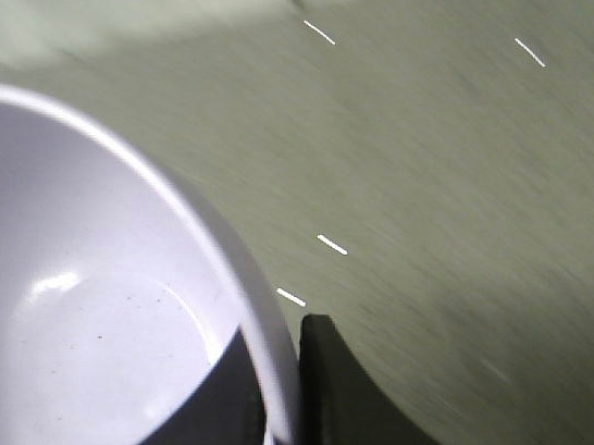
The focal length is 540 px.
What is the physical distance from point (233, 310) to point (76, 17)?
65.1 cm

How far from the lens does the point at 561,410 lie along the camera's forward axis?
0.32 m

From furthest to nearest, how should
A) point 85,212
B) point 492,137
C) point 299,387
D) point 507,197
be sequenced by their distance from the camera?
point 492,137
point 507,197
point 85,212
point 299,387

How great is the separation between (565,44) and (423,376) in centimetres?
29.3

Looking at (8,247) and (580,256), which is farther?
(580,256)

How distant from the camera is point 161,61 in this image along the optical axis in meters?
0.65

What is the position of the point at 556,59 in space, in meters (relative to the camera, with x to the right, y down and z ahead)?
(0.208, -0.131, 0.438)

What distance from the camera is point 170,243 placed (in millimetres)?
151

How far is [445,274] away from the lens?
38.2 cm

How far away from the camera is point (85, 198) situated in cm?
15.4

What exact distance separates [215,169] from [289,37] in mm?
172

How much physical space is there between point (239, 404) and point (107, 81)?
66.9 cm

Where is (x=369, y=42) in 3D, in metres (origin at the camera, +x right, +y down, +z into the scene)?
(0.071, -0.177, 0.530)

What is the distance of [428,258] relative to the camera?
393mm

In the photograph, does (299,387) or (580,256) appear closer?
(299,387)

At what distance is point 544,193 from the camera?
38.4 centimetres

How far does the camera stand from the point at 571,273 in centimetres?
35.0

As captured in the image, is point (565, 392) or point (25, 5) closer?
point (565, 392)

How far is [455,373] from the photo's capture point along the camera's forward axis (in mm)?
347

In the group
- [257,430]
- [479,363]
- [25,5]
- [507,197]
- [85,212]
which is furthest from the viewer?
[25,5]

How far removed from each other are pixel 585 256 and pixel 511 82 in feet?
0.54

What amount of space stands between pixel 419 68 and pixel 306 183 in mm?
148

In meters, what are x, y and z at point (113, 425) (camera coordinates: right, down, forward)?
(-0.056, 0.062, 0.164)
